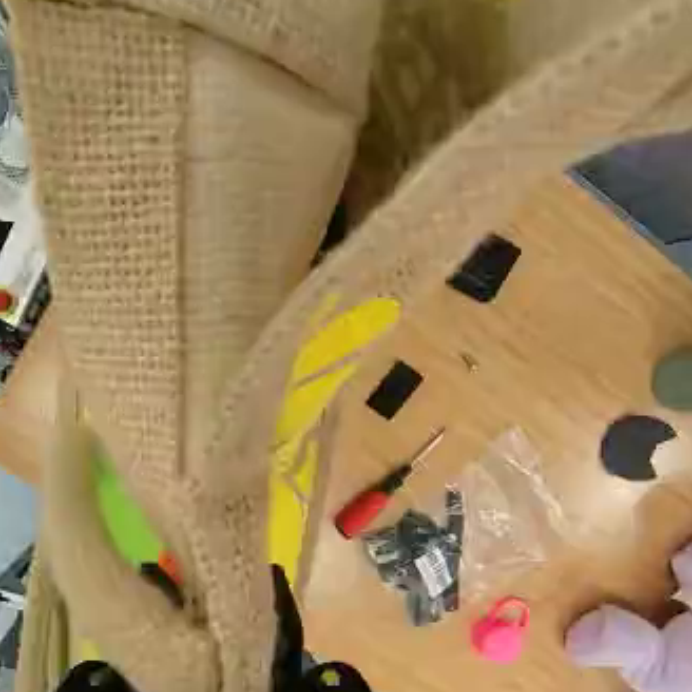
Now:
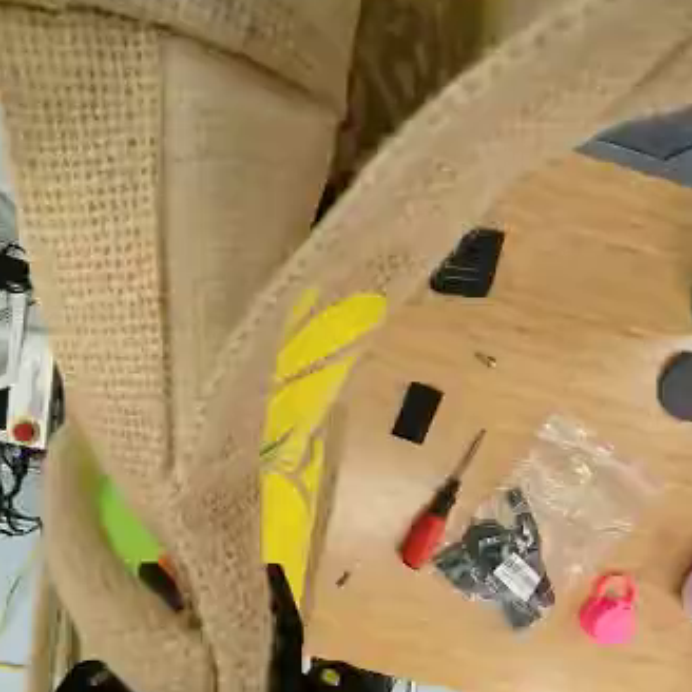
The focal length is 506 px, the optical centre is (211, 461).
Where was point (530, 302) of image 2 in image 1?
[522, 323]
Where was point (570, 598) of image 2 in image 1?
[471, 609]
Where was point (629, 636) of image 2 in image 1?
[511, 660]
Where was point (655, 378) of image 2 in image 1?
[603, 429]
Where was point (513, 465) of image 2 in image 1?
[461, 468]
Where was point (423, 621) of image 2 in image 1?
[335, 593]
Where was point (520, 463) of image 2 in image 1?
[467, 467]
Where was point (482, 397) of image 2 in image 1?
[454, 395]
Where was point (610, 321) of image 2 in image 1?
[582, 365]
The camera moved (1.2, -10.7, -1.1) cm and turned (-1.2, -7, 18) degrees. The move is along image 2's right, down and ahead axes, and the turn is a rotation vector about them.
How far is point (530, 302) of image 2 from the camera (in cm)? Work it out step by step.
In image 1: (522, 323)
Lens distortion: small
Without the rotation = (522, 323) rotated by (1.2, 7, -18) degrees = (549, 192)
Disparity in y = 192 − 302 = -110 px
Pixels from centre = 192 − 461 = -269 px
Depth = (focal length × move down − pixels from centre × move ahead) / disparity = (506 × (-10.7) − (-269) × (-1.1)) / (-110) = (-5414.2 − 295.9) / (-110) = -5710.1 / (-110) = 51.9 cm
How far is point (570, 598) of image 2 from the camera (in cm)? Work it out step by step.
In image 1: (471, 609)
Lens distortion: small
Without the rotation = (471, 609) rotated by (1.2, 7, -18) degrees = (588, 505)
Disparity in y = 505 − 598 = -93 px
Pixels from centre = 505 − 461 = 44 px
Depth = (focal length × move down − pixels from centre × move ahead) / disparity = (506 × (-10.7) − 44 × (-1.1)) / (-93) = (-5414.2 − (-48.4)) / (-93) = -5365.8 / (-93) = 57.7 cm
